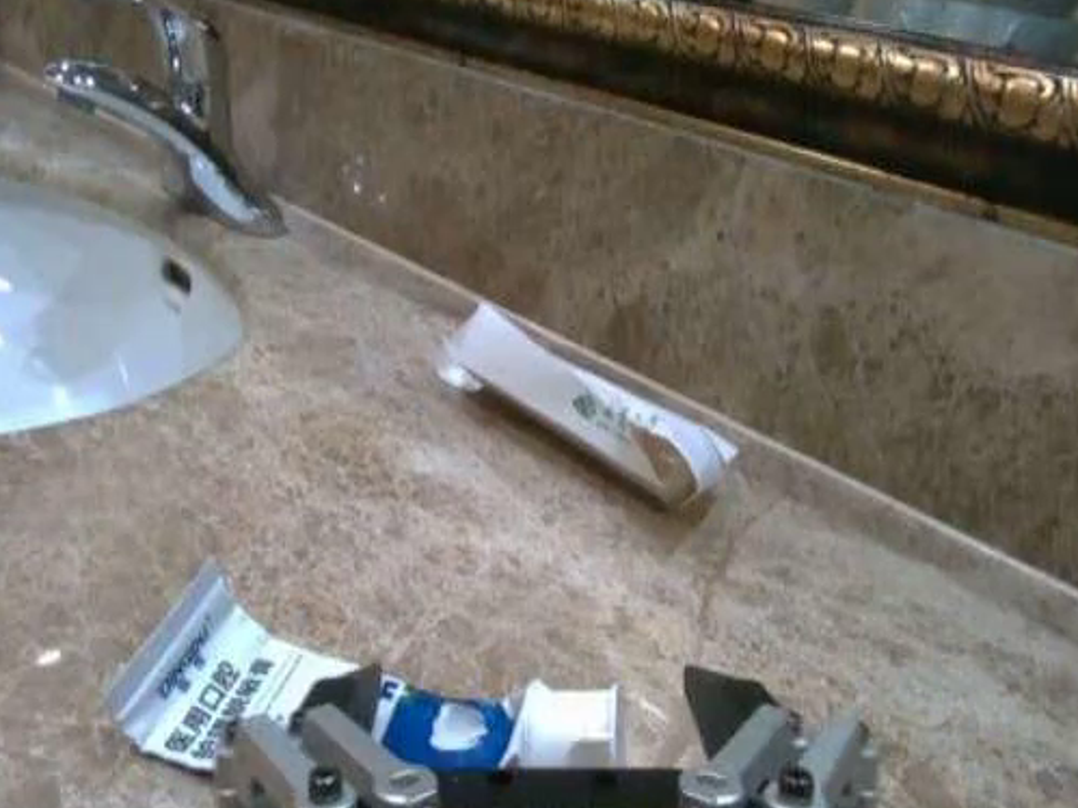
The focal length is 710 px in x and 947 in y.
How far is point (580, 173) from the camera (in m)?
0.481
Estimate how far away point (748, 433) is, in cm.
44.5
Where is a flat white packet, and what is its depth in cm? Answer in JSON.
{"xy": [588, 422], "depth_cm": 35.9}
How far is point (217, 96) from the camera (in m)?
0.583
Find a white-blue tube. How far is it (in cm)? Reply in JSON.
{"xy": [245, 679], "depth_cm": 23.2}
